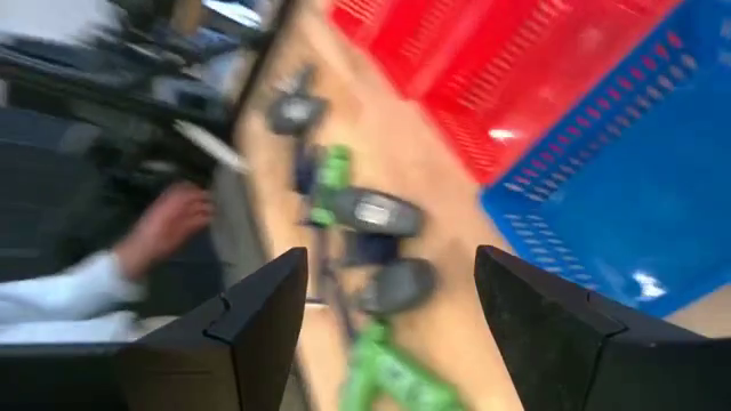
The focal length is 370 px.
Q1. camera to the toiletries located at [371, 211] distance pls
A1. Approximately 355 mm.

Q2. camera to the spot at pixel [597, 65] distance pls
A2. Approximately 245 mm.

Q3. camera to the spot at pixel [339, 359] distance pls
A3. Approximately 392 mm.

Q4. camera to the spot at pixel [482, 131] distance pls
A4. Approximately 304 mm.

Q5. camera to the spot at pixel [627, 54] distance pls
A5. Approximately 185 mm.

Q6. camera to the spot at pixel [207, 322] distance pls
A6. Approximately 63 mm.

